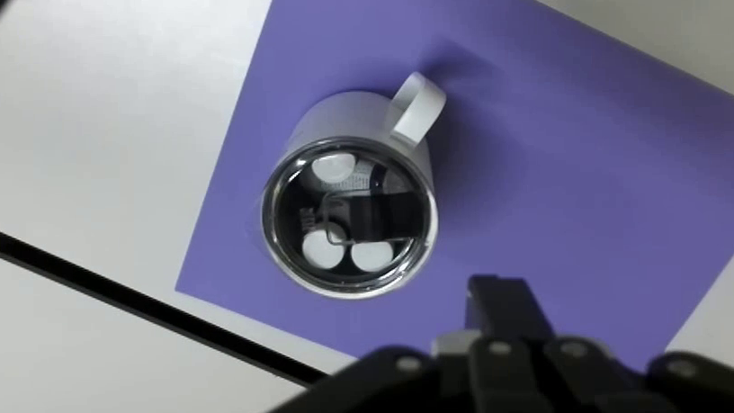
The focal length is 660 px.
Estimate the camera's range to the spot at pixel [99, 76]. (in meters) 0.395 meters
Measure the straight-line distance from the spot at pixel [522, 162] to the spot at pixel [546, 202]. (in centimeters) 3.1 centimeters
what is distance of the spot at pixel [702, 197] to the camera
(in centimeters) 40.5 centimeters
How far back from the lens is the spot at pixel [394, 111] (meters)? 0.356 meters
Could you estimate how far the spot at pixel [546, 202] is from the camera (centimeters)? 41.0 centimeters
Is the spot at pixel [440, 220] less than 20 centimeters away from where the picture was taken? no
